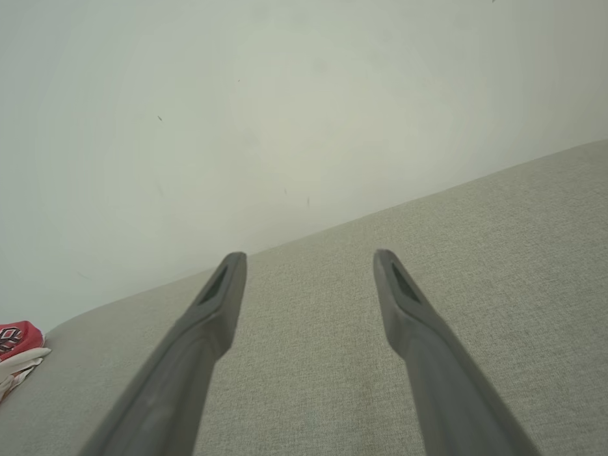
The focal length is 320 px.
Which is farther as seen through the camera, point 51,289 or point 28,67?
point 51,289

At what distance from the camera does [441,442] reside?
0.182 ft

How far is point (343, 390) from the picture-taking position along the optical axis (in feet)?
0.714

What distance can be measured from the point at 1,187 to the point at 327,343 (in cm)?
85.7

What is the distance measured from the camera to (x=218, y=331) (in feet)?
0.275

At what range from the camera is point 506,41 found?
0.493 meters

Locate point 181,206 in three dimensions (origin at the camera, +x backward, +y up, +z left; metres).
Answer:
(-0.684, 0.043, 0.254)

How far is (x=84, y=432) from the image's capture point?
290 mm

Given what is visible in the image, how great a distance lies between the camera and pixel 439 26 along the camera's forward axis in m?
0.501

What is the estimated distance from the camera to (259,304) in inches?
14.24

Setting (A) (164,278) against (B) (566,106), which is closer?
(B) (566,106)

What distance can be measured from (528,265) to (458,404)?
0.803ft

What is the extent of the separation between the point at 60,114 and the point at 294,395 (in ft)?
2.335

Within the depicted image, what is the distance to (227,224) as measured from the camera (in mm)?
686

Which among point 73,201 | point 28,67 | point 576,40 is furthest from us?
point 73,201

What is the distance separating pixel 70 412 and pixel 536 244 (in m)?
0.496

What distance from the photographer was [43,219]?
2.449 ft

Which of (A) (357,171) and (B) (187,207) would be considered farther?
(B) (187,207)

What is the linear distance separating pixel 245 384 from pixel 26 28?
73.7 centimetres

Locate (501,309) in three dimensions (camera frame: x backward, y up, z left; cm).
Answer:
(-22.1, -6.0, -14.6)

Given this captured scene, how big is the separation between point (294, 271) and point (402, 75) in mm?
379

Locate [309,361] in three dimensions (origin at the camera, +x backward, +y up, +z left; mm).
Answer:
(-253, -110, -5)

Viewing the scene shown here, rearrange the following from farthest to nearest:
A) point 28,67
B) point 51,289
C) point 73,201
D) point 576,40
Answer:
point 51,289, point 73,201, point 28,67, point 576,40
